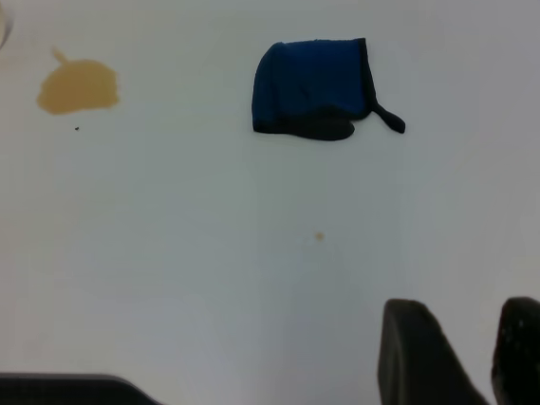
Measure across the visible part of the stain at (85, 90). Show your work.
True size ~ 8.3 cm
Edges: (47, 79), (118, 100)
Size in the image = sqrt((118 - 47)**2 + (100 - 79)**2) = 74 px
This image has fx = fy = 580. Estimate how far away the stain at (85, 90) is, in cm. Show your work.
Depth = focal length * true size / size in the image = 580 * 8.3 / 74 = 65.1 cm
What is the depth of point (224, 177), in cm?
55.1
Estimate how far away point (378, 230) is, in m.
0.518
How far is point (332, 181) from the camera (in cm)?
54.6
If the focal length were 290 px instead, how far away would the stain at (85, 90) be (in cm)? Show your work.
Depth = focal length * true size / size in the image = 290 * 8.3 / 74 = 32.5 cm
